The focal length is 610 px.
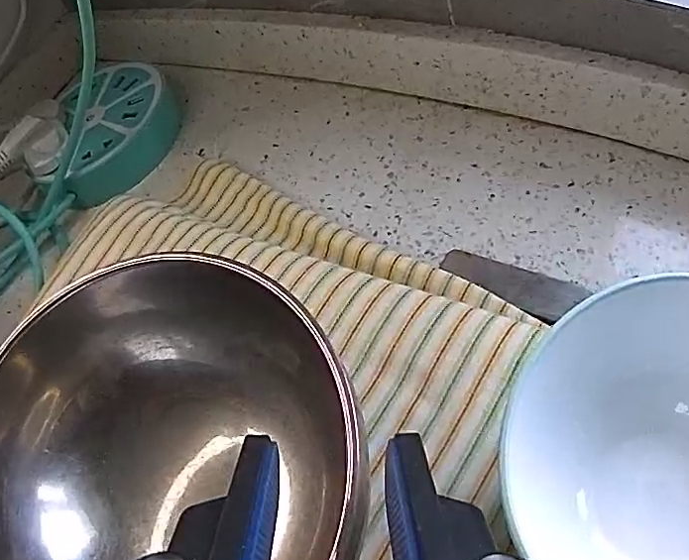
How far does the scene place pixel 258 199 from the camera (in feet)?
1.10

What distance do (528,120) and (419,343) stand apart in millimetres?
163

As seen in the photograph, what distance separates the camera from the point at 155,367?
0.20 meters

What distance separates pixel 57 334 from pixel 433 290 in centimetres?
15.9

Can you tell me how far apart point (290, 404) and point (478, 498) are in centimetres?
7.3

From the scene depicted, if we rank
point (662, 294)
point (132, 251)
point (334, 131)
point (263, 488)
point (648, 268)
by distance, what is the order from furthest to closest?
point (334, 131) → point (132, 251) → point (648, 268) → point (662, 294) → point (263, 488)

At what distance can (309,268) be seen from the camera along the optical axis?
0.892ft

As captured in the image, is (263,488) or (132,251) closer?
(263,488)

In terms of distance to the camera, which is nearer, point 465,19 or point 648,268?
point 648,268

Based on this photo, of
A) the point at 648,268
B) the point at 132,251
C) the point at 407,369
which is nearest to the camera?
the point at 407,369

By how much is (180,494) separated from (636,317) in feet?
0.52

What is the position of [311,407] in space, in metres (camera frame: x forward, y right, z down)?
(0.177, -0.010, 0.037)

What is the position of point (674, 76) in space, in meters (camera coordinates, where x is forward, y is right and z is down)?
(0.256, 0.161, -0.100)

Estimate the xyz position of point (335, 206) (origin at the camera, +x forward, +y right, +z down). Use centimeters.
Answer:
(32.7, -0.5, -3.9)

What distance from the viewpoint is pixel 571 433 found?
0.546ft

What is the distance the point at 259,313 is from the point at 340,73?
0.23 meters

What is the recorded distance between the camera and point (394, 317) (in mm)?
246

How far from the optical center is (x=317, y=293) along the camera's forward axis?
26.2 cm

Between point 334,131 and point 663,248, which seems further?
point 334,131

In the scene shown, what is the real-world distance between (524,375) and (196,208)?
23.9 cm

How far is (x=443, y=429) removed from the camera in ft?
0.71

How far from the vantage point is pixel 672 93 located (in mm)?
255

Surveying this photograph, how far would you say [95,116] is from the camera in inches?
15.23
